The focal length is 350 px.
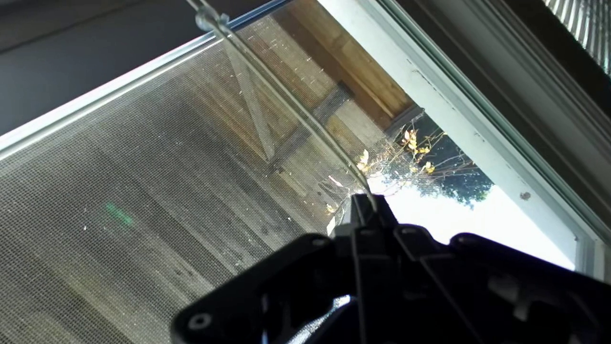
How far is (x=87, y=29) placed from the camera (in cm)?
21.4

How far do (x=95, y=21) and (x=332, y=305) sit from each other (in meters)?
0.221

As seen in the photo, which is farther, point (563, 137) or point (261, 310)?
point (563, 137)

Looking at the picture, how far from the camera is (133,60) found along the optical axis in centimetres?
23.1

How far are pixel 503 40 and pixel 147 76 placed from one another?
408mm

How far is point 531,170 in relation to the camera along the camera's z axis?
18.31 inches

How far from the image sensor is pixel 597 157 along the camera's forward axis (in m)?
0.453

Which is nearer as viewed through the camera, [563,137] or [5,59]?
[5,59]

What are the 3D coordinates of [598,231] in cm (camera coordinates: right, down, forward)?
(38.3, 7.5, 46.3)

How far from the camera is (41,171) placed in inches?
7.65

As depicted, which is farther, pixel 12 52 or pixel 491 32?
pixel 491 32

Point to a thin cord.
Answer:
[307,122]

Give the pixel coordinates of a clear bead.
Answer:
(210, 18)

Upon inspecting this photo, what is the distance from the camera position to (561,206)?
48.0cm

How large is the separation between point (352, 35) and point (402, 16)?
11.6 centimetres

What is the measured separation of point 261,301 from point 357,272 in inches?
1.07

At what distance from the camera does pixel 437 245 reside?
122 mm

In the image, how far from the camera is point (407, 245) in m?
0.120

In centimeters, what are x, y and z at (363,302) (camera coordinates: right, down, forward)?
(1.3, 3.1, 8.4)
